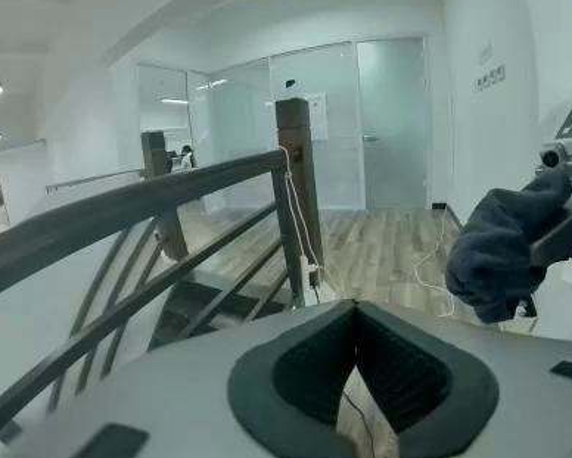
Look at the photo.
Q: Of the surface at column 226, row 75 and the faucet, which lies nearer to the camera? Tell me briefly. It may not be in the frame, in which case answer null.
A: null
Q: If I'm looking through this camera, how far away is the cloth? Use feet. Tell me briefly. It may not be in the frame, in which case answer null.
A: 0.3 feet, roughly.
